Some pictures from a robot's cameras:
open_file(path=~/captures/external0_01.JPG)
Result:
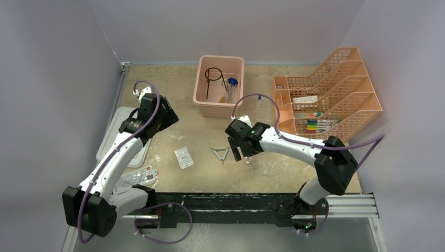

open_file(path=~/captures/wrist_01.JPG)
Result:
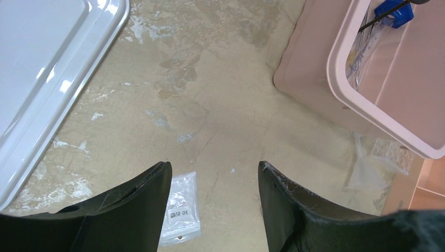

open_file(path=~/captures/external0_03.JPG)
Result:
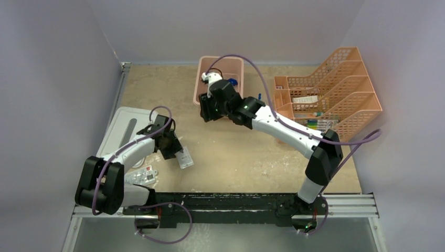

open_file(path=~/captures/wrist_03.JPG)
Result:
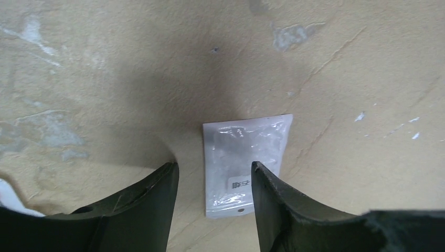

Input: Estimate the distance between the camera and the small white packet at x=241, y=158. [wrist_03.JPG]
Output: 15.7 centimetres
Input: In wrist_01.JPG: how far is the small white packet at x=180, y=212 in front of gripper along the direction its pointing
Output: 4.0 centimetres
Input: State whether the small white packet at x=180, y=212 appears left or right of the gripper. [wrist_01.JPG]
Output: left
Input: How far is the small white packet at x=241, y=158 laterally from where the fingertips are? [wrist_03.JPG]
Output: 1.9 centimetres to the right
